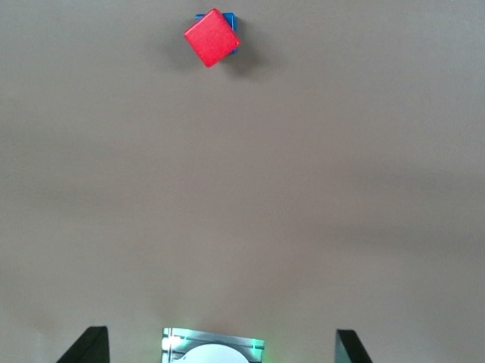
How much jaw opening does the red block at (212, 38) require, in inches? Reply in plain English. My estimate is 1.9 inches.
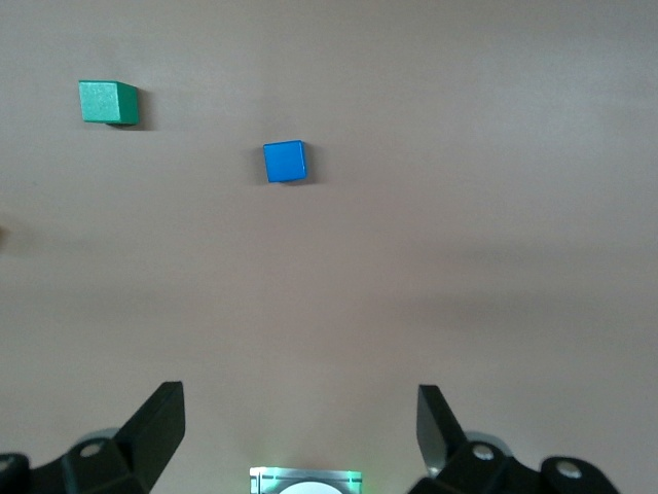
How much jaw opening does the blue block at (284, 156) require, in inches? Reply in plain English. My estimate is 2.1 inches.
